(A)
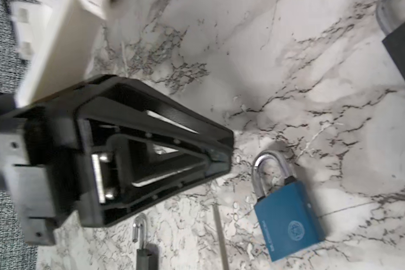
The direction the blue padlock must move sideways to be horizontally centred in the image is left.
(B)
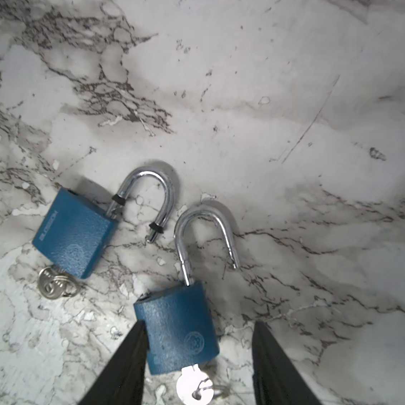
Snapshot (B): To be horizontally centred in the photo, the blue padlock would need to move right.
